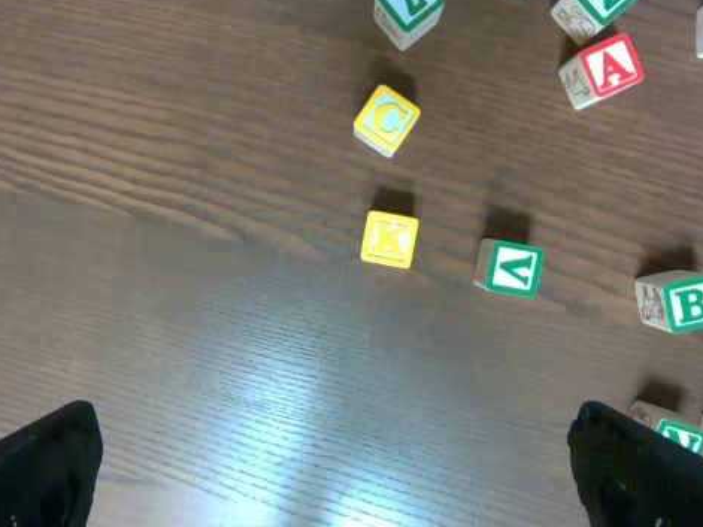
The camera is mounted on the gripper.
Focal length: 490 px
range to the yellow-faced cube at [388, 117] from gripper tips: 9 inches.
